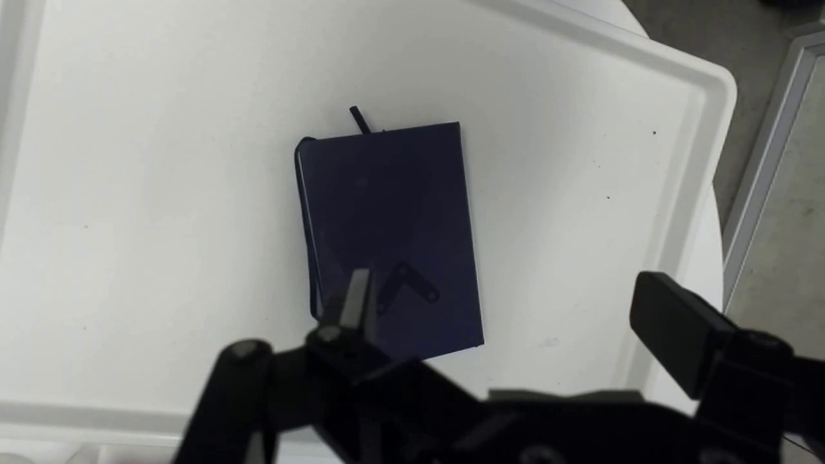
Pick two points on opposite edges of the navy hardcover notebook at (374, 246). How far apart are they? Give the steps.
Physical size: about 14.7 cm
Edge pixels: (309, 254), (471, 236)
Size in pixels = sqrt((471 - 309)^2 + (254 - 236)^2) = 163 px
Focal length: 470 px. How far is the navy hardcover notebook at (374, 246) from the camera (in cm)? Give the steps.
Depth = focal length * physical size / size in pixels = 470 * 14.7 / 163 = 42.4 cm
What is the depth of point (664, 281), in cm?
14.7
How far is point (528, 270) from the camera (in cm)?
48.3
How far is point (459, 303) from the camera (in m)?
0.440
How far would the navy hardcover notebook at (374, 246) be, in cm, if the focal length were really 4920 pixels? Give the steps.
Depth = focal length * physical size / size in pixels = 4920 * 14.7 / 163 = 443.7 cm
